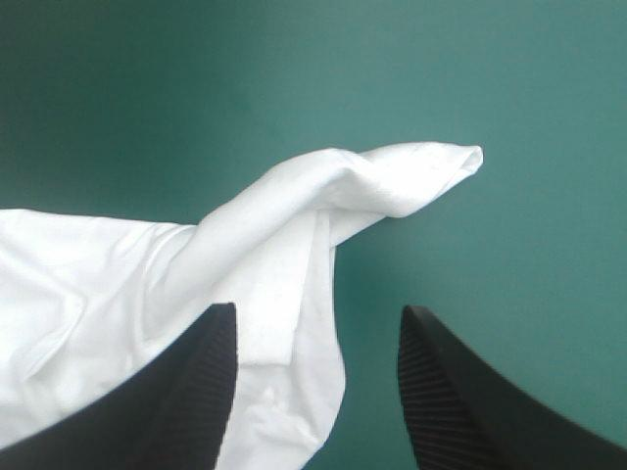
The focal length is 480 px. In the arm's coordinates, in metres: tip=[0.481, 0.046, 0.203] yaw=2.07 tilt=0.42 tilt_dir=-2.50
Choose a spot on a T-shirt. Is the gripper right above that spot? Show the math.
T-shirt: at (392, 180)
Where the gripper would land: (328, 290)
Error right in the picture ≈ 0.029 m
Error up in the picture ≈ 0.053 m
Picture right, in the arm's axes = (cos(yaw), sin(yaw)) = (cos(2.07), sin(2.07)) = (-0.479, 0.878)
Picture up, in the arm's axes = (-sin(yaw), cos(yaw)) = (-0.878, -0.479)
Move = error right * picture right + error up * picture up = 0.029 * (-0.479, 0.878) + 0.053 * (-0.878, -0.479) = (-0.060, 0.000) m
Target = tip + move = (0.481, 0.046) + (-0.060, 0.000) = (0.421, 0.046) m
Length of the move = sqrt((-0.060)^2 + 0.000^2) = 0.060 m
Lined up (within 0.02 m)? 0.060 >= 0.02, so no
